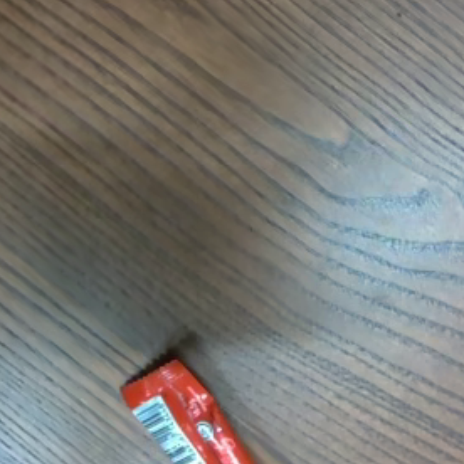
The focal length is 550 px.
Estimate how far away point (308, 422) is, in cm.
22.3
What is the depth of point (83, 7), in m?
0.213
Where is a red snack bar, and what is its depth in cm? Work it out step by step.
Pixel: (172, 406)
Opposite edges: (173, 463), (225, 421)
Size in the image = √((225 - 173)² + (463 - 421)²) = 67 px
Real size ≈ 2.7 cm
Depth = focal length · real size / size in the image = 550 · 2.7 / 67 = 22.2 cm
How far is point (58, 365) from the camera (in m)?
0.226
